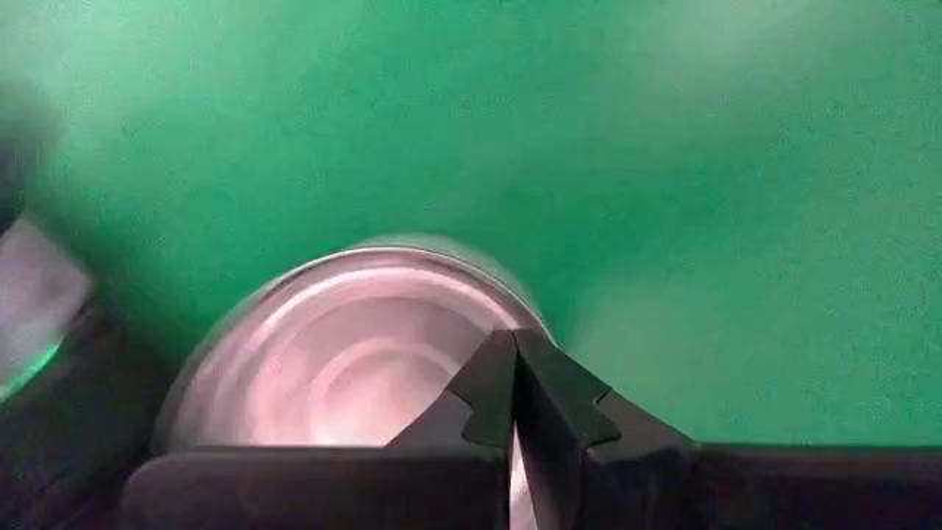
1. Relative move from jaws to the silver-lidded can at (339, 354)?
48 mm to the left; 13 mm down; 21 mm forward
